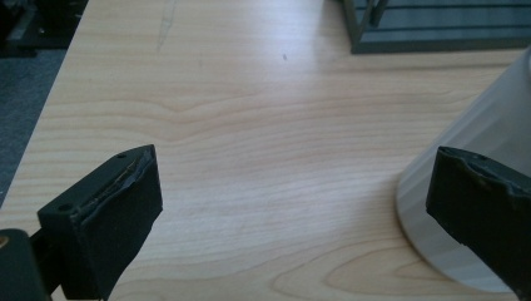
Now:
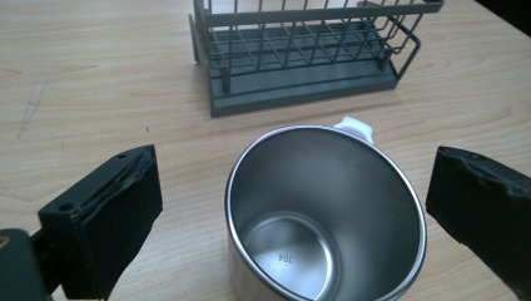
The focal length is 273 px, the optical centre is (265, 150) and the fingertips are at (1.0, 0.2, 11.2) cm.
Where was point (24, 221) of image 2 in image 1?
[173, 130]
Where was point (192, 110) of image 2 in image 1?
[330, 44]
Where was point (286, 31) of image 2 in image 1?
out of view
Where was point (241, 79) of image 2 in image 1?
[389, 13]
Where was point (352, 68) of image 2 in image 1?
[519, 14]
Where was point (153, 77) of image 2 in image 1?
[284, 6]
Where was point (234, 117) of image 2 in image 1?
[377, 56]
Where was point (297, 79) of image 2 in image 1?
[452, 21]
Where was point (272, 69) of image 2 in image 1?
[424, 6]
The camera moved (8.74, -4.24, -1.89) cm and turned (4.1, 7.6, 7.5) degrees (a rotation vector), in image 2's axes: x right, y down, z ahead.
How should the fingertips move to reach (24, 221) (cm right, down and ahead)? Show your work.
Match in image 1: (173, 130)
Lens distortion: small
With the camera's turn undone = (173, 130) rotated by (-4.1, -7.6, -7.5) degrees = (130, 164)
Parallax in x = 130 - 24 = 106 px
Pixels from centre = 130 - 265 = -135 px
Depth = (focal length · move right - pixels from centre · move ahead) / parallax = (273 · 8.74 - (-135) · (-1.89)) / 106 = (2386.02 - 255.15) / 106 = 2130.87 / 106 = 20.1 cm
Right of the camera ≈ -18.0 cm
Down from the camera ≈ 5.3 cm
Offset = (right, down, depth) - fingertips = (-18.0, 5.3, 20.1) - (1.0, 0.2, 11.2) = (-19.0, 5.1, 8.9) cm
Would closing now pinch that exact spot? no
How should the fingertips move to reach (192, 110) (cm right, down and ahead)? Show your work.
Match in image 1: (330, 44)
Lens distortion: small
With the camera's turn undone = (330, 44) rotated by (-4.1, -7.6, -7.5) degrees = (279, 63)
Parallax in x = 279 - 192 = 87 px
Pixels from centre = 279 - 265 = 14 px
Depth = (focal length · move right - pixels from centre · move ahead) / parallax = (273 · 8.74 - 14 · (-1.89)) / 87 = (2386.02 - (-26.46)) / 87 = 2412.48 / 87 = 27.7 cm
Right of the camera = (x - centre x) · depth / focal length = (192 - 265) · 27.7 / 273 = -7.4 cm
Down from the camera = (y - centre y) · depth / focal length = (110 - 150) · 27.7 / 273 = -4.1 cm
Offset = (right, down, depth) - fingertips = (-7.4, -4.1, 27.7) - (1.0, 0.2, 11.2) = (-8.4, -4.3, 16.5) cm
Would closing now pinch that exact spot? no
